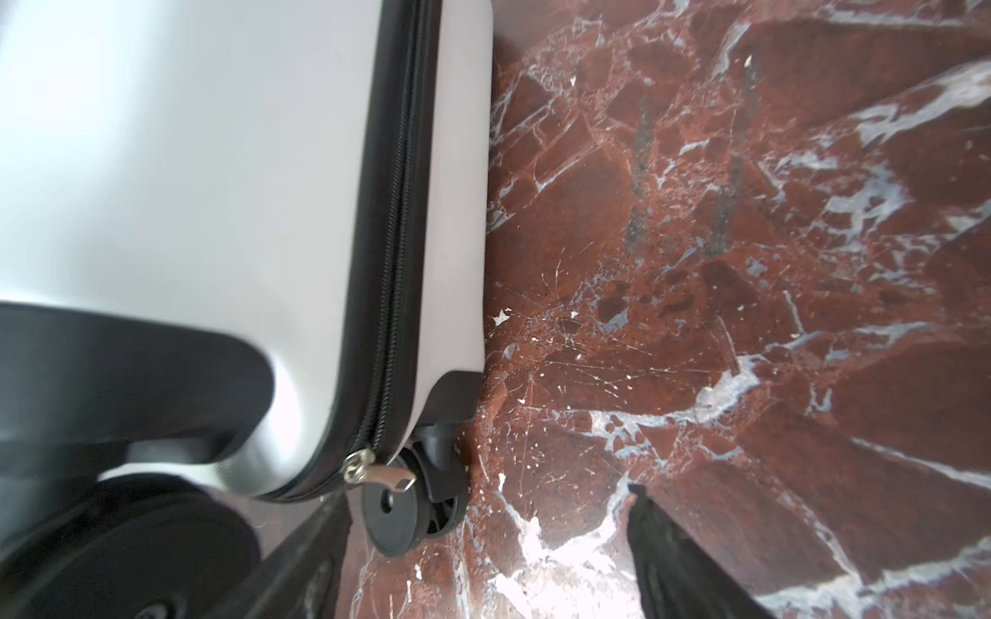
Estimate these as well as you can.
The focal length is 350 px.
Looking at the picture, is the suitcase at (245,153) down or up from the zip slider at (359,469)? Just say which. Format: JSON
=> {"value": "up"}
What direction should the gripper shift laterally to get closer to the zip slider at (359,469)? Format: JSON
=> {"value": "left"}
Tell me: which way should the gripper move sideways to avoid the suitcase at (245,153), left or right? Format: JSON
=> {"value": "right"}
